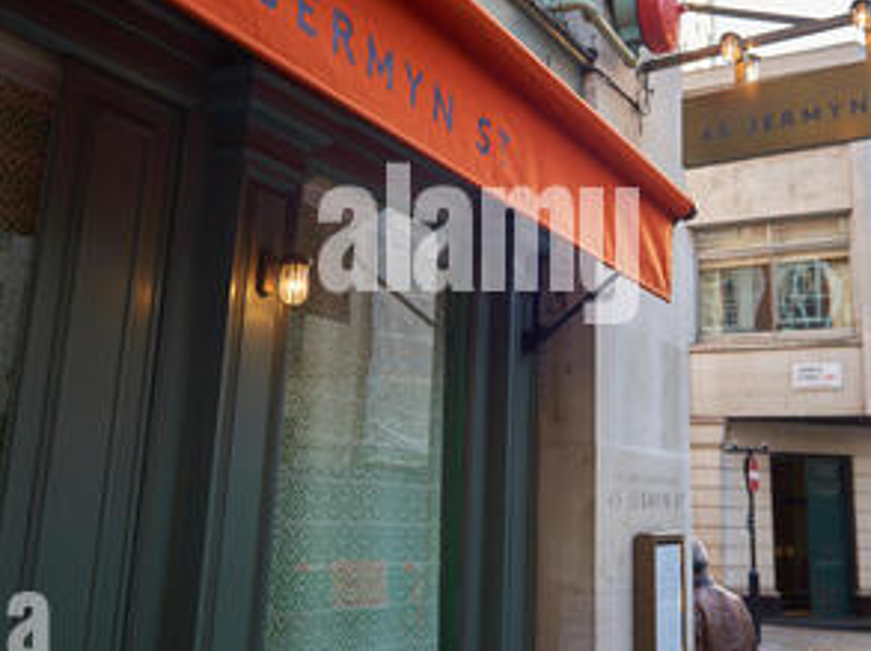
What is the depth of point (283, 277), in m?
3.664
